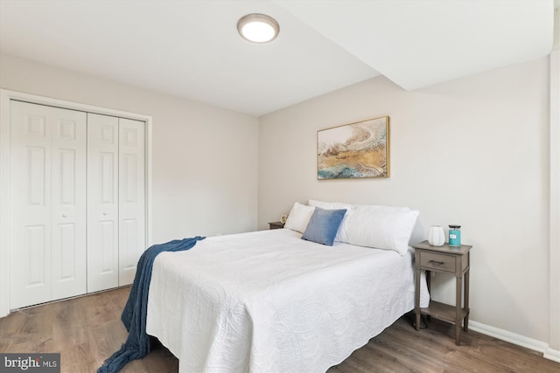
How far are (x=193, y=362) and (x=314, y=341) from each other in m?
0.65

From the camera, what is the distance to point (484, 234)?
222 centimetres

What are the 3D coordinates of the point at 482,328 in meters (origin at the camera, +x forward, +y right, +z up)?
(2.22, 1.71, -1.20)

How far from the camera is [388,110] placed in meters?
2.81

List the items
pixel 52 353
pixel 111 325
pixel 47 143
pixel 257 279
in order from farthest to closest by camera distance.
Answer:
pixel 47 143, pixel 111 325, pixel 52 353, pixel 257 279

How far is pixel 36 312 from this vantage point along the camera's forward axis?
258 cm

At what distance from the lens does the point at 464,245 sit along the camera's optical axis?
2.25 m

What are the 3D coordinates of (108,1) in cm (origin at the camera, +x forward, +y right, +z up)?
(177, -116, 125)

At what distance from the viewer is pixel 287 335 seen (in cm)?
134

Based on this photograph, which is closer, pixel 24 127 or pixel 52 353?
pixel 52 353

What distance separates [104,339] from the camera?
2100mm

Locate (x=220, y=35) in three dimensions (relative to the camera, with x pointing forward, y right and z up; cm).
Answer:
(214, -48, 123)

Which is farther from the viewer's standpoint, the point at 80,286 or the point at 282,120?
the point at 282,120

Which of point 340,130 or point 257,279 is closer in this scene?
point 257,279

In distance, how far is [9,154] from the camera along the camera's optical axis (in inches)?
99.7

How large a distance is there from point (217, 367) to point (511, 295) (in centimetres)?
231

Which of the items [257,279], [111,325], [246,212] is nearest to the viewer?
[257,279]

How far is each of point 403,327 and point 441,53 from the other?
225 cm

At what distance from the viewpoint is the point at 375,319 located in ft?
6.14

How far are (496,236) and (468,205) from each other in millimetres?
308

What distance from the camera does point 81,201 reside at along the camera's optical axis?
9.73 feet

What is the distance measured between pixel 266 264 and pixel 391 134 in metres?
1.94

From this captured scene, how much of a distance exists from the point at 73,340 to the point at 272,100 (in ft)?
10.9
